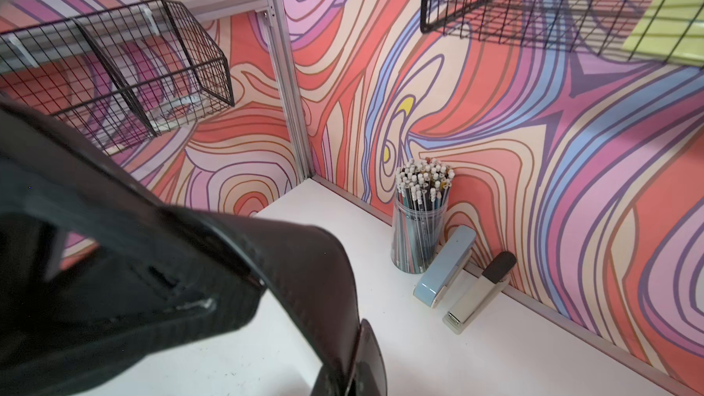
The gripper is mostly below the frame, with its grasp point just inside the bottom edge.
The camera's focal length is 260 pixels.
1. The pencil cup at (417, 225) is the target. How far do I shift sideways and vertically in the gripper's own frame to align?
It's 10.7 centimeters right and 9.5 centimeters down in the gripper's frame.
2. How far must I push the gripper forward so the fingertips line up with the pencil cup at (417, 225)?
It's 31.8 centimeters.
